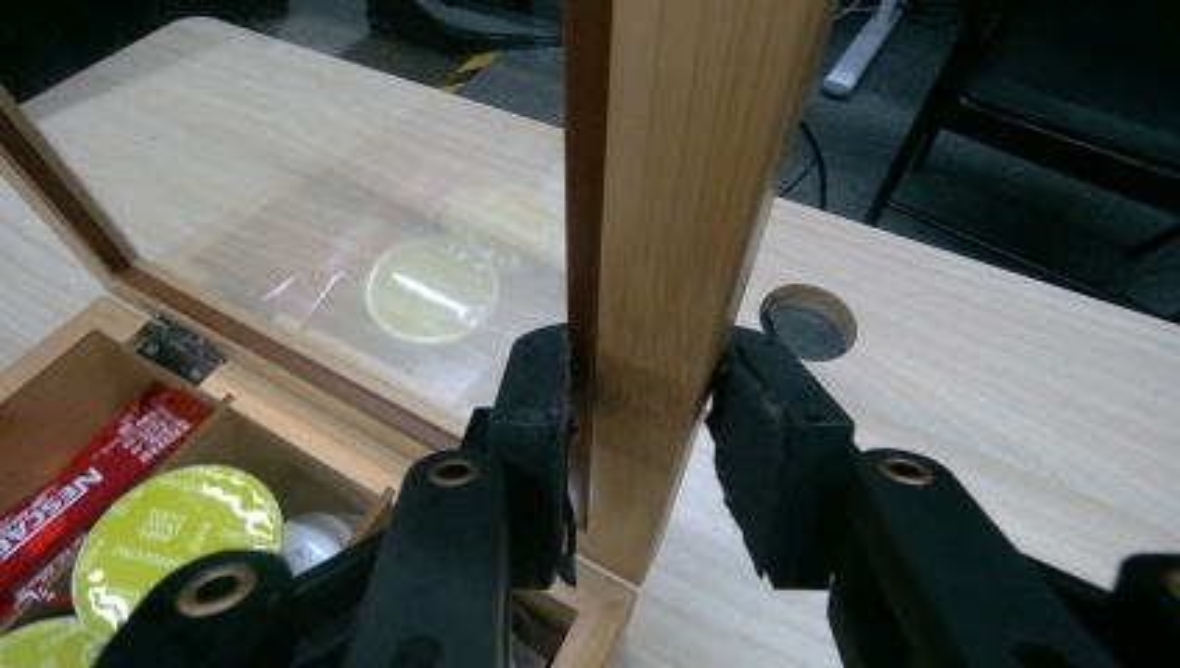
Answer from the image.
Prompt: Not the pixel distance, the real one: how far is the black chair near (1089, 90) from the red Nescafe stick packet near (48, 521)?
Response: 1095 millimeters

